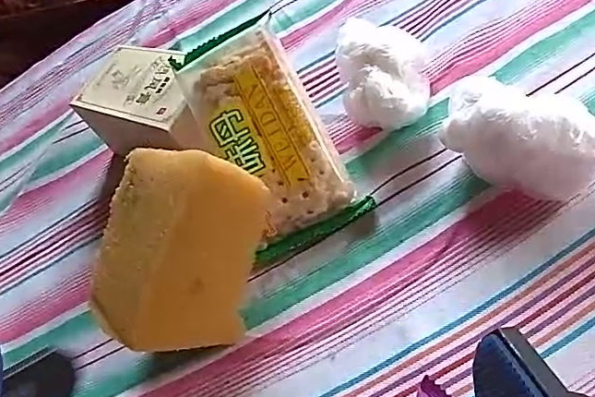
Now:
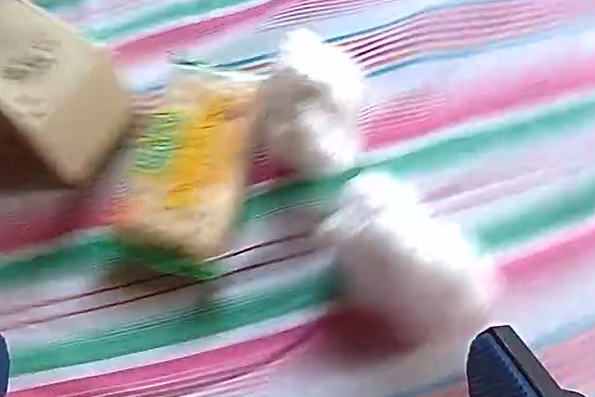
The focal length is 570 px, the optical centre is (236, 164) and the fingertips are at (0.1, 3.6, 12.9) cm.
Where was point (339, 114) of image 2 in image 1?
[399, 72]
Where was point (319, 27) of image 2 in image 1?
[386, 8]
